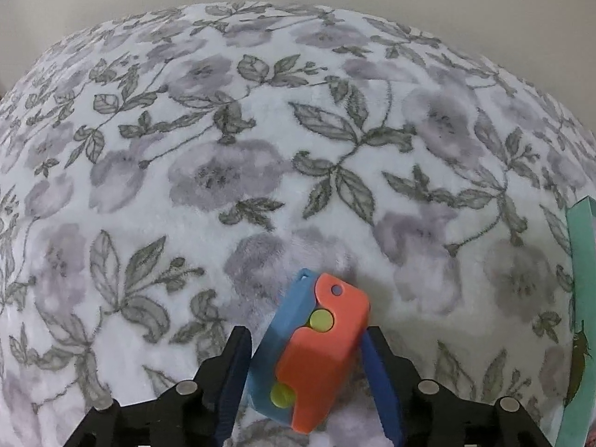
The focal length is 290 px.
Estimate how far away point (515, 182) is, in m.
0.178
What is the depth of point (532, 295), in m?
0.150
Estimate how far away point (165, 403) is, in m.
0.068
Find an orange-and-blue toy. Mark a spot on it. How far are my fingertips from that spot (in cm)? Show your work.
Where the fingertips would meet: pixel (303, 335), depth ≈ 13.1 cm
Orange-and-blue toy: pixel (304, 358), depth ≈ 11.2 cm
Ahead = object depth - fingertip depth = 11.2 - 13.1 = -1.9 cm
Right of the fingertips ≈ 0.0 cm
Down from the fingertips ≈ 0.5 cm
Straight-line distance = sqrt(ahead^2 + right^2 + down^2) = sqrt((-1.9)^2 + 0.0^2 + 0.5^2) = 2.0 cm
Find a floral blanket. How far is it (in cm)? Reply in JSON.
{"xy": [138, 204], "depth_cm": 16.0}
